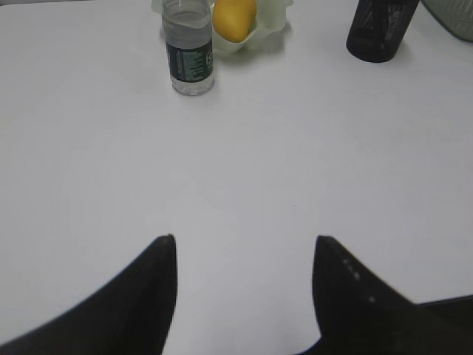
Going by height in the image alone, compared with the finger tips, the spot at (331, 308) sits lower.
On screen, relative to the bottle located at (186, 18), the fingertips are lower.
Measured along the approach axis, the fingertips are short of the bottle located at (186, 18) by 13.5 inches.
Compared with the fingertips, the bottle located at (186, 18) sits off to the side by 2.4 inches to the left.
